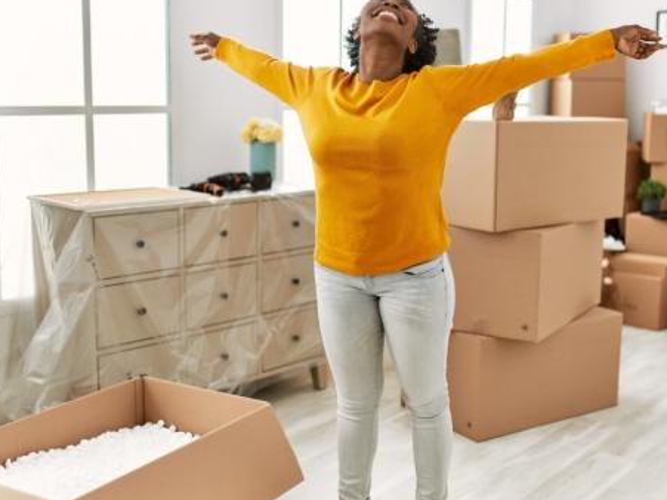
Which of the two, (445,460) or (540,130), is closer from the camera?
(445,460)

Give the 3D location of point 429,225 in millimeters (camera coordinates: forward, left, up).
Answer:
(1903, -204, 52)

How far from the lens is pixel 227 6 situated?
344 cm

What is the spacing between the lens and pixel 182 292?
3.00 m

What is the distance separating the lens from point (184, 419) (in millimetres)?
2302

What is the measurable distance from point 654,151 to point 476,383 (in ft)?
7.79

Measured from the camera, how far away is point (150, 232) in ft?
9.46

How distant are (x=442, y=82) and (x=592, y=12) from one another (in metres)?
3.90

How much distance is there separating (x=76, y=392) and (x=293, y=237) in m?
0.94

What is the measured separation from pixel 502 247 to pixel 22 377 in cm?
154

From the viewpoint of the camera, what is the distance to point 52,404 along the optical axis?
276 cm

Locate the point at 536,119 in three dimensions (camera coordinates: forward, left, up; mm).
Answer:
(2902, -661, 427)

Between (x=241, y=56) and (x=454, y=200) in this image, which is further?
(x=454, y=200)

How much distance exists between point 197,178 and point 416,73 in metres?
1.70

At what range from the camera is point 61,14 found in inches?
119

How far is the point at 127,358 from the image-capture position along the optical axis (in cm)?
289

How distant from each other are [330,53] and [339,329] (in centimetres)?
222

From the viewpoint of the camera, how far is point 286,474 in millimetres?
2068

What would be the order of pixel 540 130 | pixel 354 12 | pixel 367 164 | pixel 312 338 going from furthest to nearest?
pixel 354 12 → pixel 312 338 → pixel 540 130 → pixel 367 164

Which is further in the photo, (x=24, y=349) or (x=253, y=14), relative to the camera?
(x=253, y=14)

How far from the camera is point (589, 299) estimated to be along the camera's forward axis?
3.20m

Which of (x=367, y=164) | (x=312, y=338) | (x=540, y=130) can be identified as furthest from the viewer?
(x=312, y=338)

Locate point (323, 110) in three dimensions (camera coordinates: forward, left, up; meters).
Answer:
(1.90, 0.02, 0.30)
